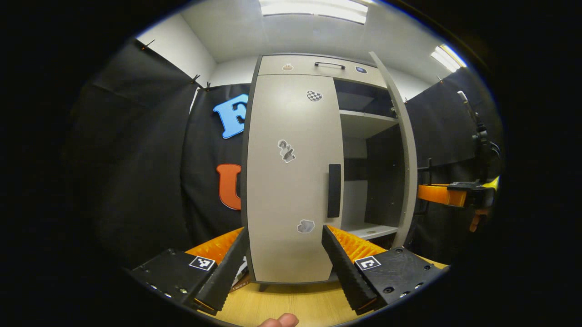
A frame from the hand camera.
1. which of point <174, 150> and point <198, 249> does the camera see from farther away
point <174, 150>
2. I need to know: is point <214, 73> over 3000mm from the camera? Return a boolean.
False
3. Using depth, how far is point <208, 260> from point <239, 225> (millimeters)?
755
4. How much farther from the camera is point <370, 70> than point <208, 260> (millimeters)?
332
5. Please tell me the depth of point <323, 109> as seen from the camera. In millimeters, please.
368
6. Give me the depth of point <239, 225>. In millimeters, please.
714
